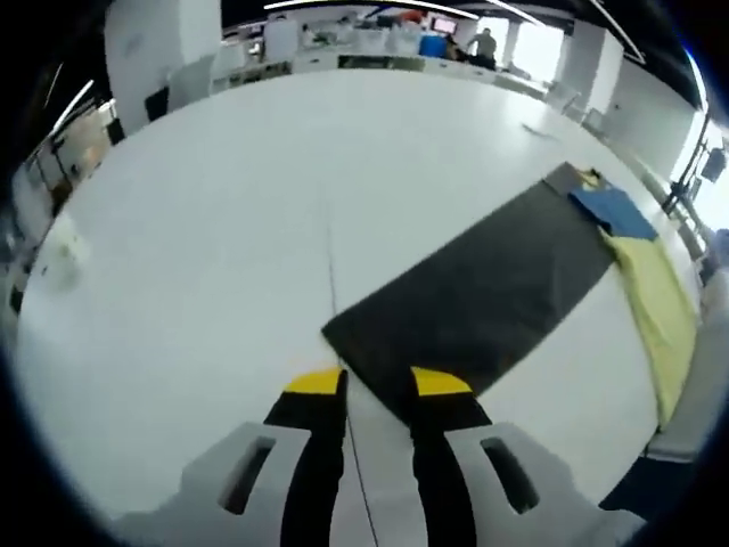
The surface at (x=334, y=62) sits 149 cm from the camera.
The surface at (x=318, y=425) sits 7 cm from the camera.
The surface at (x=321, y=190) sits 21 cm from the camera.
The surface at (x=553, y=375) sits 12 cm from the camera.
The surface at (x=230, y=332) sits 13 cm from the camera.
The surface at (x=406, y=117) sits 34 cm from the camera.
